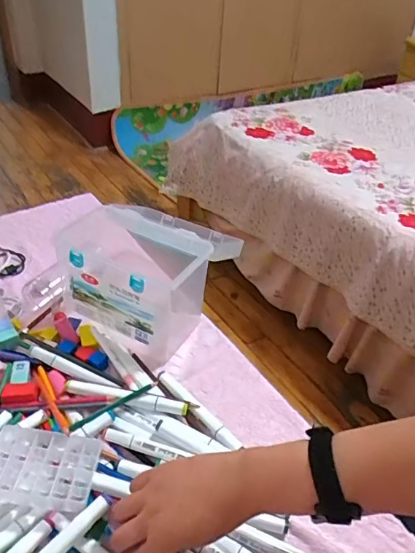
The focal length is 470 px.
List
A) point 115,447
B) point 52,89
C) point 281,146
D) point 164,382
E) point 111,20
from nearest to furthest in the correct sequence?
point 115,447 < point 164,382 < point 281,146 < point 111,20 < point 52,89

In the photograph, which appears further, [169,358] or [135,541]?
[169,358]

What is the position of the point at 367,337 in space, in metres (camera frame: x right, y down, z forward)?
(0.384, 0.147, 1.125)

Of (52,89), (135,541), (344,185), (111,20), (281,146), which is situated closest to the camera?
(135,541)

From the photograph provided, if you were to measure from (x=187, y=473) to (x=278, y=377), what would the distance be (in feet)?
3.00

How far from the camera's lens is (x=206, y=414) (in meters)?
0.59

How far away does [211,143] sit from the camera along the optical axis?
4.865ft

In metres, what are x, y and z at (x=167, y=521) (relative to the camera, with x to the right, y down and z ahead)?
(-0.036, 0.219, 0.419)

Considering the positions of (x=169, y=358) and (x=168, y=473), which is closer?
(x=168, y=473)

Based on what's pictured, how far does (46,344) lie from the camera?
0.65 m

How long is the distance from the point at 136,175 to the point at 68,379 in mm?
1631

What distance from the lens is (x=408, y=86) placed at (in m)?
1.87

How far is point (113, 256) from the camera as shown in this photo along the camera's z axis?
0.80 meters

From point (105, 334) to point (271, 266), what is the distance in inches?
30.16

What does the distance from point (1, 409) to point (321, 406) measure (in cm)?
89.7

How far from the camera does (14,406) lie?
578 mm

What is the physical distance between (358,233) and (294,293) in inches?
11.42

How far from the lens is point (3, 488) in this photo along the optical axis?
1.506 feet

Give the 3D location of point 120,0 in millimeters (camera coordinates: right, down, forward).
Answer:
(-398, -1268, 2200)

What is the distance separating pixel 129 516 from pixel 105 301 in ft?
0.95

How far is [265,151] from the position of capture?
1.36 m

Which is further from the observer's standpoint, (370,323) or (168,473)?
(370,323)

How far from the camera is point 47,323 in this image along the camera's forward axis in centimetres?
70.9
